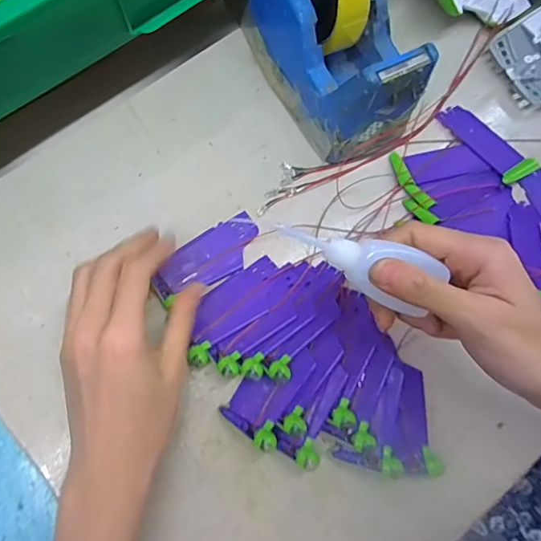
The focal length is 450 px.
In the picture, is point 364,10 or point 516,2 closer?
point 364,10

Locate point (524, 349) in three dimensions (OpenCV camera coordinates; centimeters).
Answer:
(11.8, 3.6, 24.6)

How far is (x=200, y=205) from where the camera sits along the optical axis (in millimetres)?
349

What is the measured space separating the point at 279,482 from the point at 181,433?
0.232ft

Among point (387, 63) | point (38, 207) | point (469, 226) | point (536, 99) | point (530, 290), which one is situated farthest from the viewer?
point (536, 99)

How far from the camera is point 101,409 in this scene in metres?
0.241

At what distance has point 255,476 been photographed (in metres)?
0.315

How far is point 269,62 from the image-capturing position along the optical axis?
14.52 inches

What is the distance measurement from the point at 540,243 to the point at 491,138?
9.0cm

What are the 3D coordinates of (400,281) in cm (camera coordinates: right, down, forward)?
(6.5, 0.4, 25.1)

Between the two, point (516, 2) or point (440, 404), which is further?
point (516, 2)

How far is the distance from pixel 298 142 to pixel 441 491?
263 mm

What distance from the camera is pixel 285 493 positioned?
0.315 m

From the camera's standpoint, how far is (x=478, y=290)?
0.836 ft

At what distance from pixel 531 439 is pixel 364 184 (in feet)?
0.673

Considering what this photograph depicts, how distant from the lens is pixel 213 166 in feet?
1.183

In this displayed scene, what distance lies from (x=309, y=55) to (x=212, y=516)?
1.055ft

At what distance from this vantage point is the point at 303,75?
33.9 centimetres

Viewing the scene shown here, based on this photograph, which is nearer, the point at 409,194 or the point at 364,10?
the point at 364,10

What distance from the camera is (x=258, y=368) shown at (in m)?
0.310

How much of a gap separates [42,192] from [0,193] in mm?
34

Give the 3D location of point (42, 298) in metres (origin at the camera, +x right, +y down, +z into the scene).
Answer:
(-0.169, 0.020, 0.315)

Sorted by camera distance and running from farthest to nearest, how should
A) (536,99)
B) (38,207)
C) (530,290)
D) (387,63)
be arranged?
(536,99), (38,207), (387,63), (530,290)
